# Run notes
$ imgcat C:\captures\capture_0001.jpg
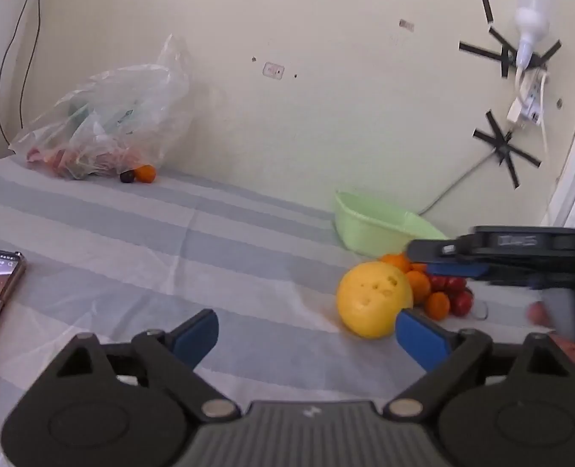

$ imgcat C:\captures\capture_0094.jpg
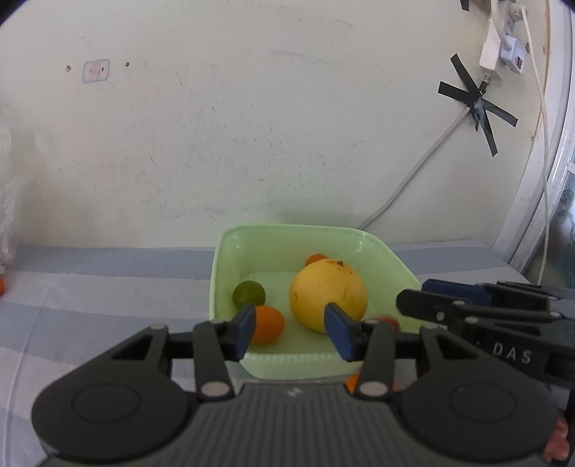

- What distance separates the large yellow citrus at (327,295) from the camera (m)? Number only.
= 0.192
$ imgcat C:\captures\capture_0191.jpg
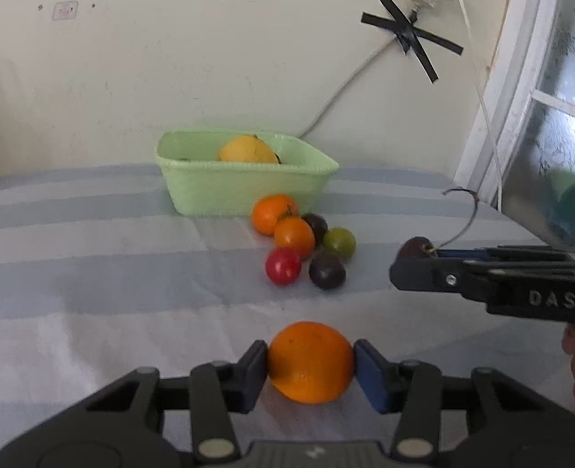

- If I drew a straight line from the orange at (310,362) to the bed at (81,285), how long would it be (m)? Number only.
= 0.155
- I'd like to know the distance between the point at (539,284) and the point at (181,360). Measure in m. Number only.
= 0.171
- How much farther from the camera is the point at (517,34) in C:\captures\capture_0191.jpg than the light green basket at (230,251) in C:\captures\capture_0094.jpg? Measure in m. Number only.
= 0.218
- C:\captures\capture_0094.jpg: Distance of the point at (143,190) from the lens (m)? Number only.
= 0.256
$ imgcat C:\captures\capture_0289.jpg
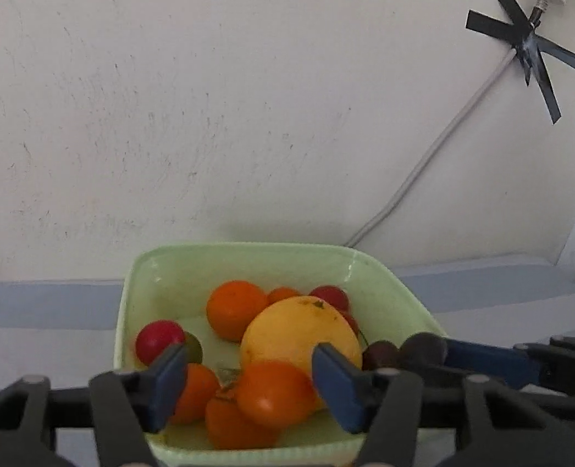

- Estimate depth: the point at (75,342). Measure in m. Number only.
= 0.224
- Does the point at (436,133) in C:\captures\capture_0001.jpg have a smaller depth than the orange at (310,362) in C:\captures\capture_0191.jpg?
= No.
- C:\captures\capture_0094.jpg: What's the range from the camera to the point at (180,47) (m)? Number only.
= 0.185
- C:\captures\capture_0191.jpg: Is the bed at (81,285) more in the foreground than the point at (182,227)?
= Yes.
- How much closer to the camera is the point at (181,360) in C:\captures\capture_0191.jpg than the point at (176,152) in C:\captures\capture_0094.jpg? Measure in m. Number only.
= 0.091
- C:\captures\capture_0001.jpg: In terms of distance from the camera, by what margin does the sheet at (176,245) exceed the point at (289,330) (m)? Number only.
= 0.058
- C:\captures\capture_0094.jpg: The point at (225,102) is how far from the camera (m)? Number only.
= 0.231
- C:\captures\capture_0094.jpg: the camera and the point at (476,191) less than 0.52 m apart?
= Yes.
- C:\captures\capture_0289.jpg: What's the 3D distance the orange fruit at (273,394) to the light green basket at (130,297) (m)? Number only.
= 0.102
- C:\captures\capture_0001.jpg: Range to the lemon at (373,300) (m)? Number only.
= 0.230
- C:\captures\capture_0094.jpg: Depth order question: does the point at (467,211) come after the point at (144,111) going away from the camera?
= Yes.
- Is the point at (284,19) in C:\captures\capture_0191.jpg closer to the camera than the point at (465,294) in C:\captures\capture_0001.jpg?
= No.
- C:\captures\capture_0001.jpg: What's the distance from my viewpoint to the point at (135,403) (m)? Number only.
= 0.055
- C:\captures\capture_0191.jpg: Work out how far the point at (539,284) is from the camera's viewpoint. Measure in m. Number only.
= 0.112
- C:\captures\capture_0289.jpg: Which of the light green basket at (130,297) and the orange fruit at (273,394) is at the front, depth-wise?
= orange fruit
